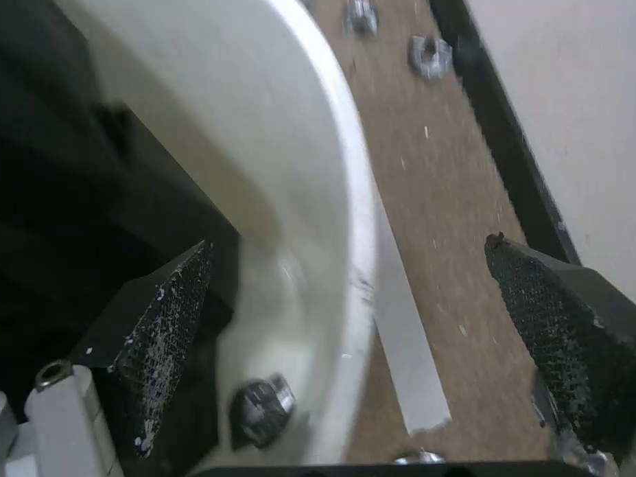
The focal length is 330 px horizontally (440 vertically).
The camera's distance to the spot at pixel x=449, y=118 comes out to 463 millimeters.
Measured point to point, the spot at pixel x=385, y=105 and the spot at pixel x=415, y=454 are 338 millimeters apart.
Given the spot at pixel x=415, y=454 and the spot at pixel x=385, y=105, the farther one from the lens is the spot at pixel x=385, y=105.
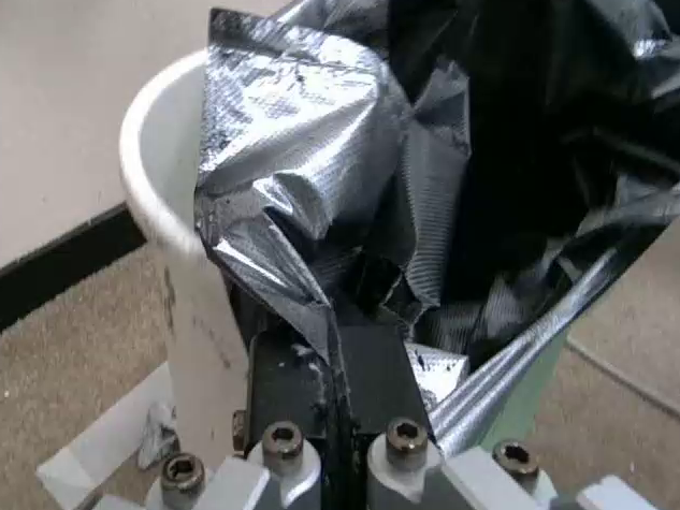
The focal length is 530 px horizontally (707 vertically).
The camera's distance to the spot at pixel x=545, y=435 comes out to 545 millimeters.
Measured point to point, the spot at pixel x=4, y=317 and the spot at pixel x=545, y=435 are 579 millimeters apart.
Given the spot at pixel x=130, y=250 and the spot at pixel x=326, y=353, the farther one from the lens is the spot at pixel x=130, y=250.
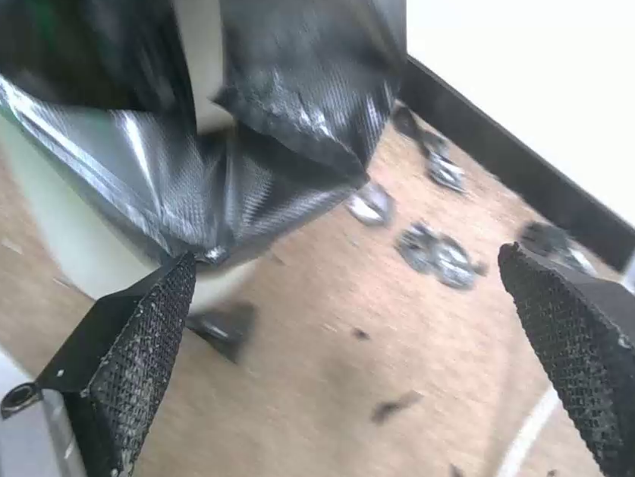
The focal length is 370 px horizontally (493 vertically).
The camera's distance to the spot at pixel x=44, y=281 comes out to 304 millimeters.
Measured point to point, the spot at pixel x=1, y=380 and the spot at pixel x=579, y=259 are 693 millimeters apart.
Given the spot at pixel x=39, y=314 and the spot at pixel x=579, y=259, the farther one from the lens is the spot at pixel x=579, y=259.
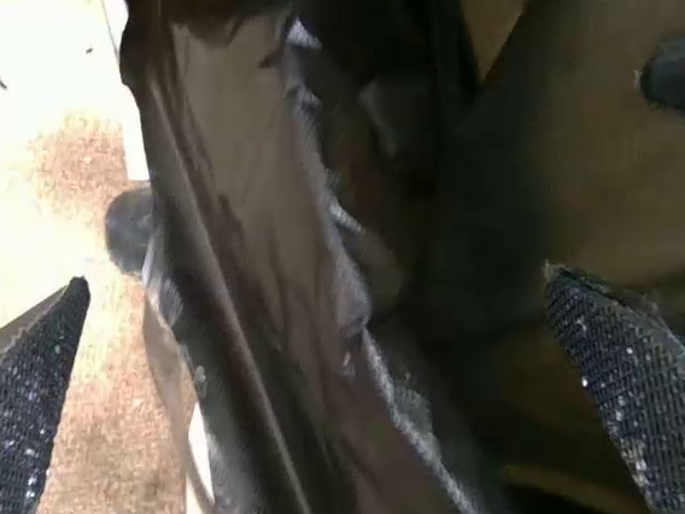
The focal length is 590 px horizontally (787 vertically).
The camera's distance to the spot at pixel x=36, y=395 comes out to 96 millimeters.
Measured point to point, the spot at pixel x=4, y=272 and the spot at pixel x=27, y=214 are 37 millimeters apart.
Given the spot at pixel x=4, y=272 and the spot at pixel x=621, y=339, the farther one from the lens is the spot at pixel x=4, y=272.
